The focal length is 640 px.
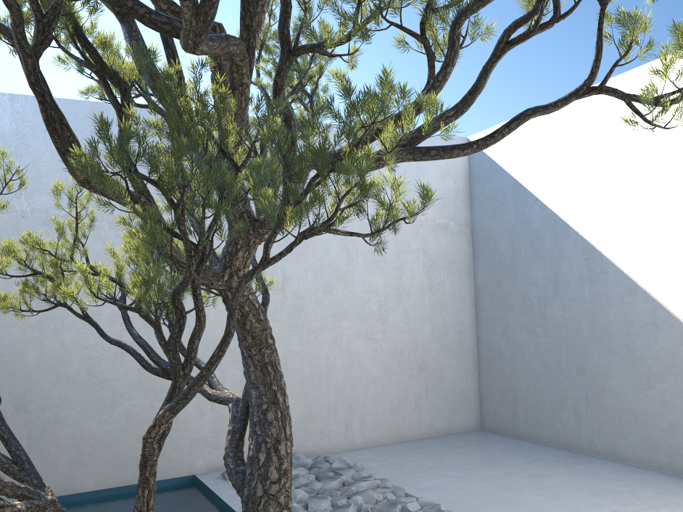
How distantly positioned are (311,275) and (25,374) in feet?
7.32

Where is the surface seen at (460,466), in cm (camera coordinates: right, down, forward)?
(87, 154, 461)

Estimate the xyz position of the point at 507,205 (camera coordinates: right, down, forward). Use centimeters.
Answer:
(145, -44, 563)

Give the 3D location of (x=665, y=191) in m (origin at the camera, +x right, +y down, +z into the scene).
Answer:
(2.14, -0.42, 4.26)

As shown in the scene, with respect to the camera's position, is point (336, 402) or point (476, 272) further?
point (476, 272)

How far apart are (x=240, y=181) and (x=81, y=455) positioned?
3612 millimetres

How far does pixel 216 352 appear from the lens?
1427mm

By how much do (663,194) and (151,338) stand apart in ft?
12.1

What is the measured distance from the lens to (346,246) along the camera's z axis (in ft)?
17.9

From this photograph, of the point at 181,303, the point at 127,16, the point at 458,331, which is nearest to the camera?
the point at 181,303

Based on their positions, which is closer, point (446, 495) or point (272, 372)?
point (272, 372)

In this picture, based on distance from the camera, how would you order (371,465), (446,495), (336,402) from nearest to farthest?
(446,495)
(371,465)
(336,402)

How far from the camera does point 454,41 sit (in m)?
1.35

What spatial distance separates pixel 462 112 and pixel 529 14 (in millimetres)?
265

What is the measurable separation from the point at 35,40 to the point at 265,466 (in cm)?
127

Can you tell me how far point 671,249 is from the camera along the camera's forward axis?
166 inches

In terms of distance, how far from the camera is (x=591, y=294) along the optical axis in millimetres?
4795

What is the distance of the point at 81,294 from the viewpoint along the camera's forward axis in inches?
177

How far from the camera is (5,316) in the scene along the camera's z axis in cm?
427

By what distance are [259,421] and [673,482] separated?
10.6 feet

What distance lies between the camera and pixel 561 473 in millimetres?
4307

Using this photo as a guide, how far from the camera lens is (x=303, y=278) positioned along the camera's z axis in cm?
526

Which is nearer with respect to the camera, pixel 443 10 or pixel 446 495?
pixel 443 10
